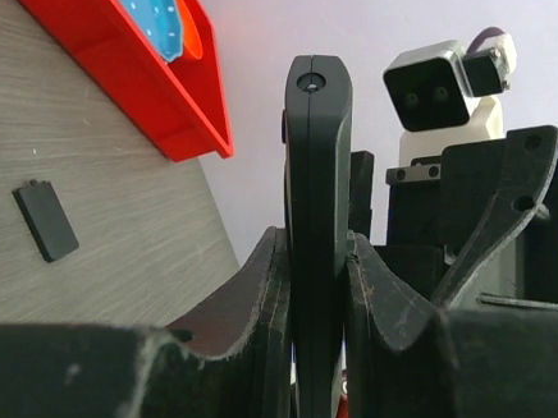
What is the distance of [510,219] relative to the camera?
0.186 m

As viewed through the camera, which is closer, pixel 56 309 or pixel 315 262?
pixel 315 262

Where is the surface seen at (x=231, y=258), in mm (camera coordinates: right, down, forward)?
(-68, 72, 745)

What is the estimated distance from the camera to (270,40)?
78.1 centimetres

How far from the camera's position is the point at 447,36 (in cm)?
73.2

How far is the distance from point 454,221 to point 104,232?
322mm

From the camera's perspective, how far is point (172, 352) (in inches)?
1.42

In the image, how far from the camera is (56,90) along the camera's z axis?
45.7 cm

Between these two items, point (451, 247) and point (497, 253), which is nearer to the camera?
point (497, 253)

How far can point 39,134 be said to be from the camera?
1.351 ft

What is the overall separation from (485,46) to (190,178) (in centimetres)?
51.0

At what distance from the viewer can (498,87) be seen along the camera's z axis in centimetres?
24.6

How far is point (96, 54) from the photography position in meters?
0.493

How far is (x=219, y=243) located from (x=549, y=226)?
0.563 meters

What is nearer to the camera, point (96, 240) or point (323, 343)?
point (323, 343)

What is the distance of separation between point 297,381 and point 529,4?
771 mm

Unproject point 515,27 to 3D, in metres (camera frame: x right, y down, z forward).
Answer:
(0.357, -0.275, 0.714)

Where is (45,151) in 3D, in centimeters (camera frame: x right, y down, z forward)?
(-18.4, -4.6, 41.4)

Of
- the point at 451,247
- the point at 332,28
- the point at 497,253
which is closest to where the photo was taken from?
the point at 497,253

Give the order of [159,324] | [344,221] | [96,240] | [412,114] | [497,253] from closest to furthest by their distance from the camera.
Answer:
1. [344,221]
2. [497,253]
3. [412,114]
4. [96,240]
5. [159,324]

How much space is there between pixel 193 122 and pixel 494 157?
1.327 ft

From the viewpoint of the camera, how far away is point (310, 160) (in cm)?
9.2

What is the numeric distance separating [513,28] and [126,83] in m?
0.564
